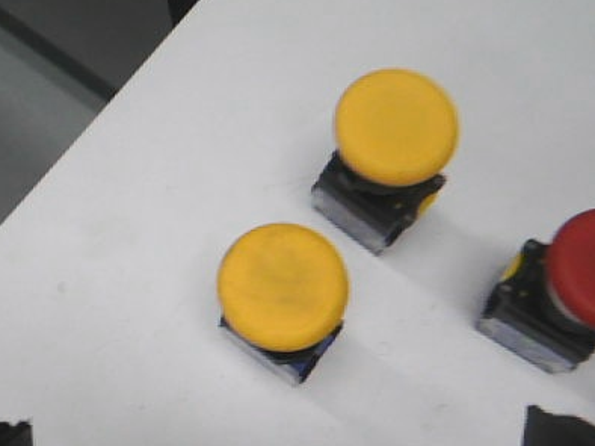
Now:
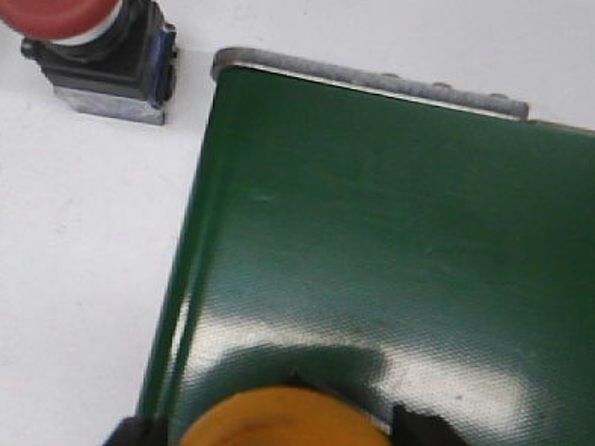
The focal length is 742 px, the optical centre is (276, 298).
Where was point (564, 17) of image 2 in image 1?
out of view
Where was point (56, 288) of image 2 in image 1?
out of view
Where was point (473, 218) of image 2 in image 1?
out of view
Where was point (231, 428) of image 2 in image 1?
out of view
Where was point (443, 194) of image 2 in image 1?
out of view
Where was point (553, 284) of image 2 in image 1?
out of view
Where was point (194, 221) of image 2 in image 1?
out of view
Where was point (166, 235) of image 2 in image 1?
out of view
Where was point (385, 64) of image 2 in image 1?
out of view
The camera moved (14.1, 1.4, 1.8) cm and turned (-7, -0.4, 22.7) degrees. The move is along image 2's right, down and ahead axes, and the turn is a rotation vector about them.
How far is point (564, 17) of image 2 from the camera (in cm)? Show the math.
Match in image 1: out of view, so can't triangulate
Estimated depth ≈ 25.9 cm
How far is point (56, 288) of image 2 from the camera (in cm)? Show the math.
Match in image 1: out of view, so can't triangulate
Estimated depth ≈ 26.0 cm
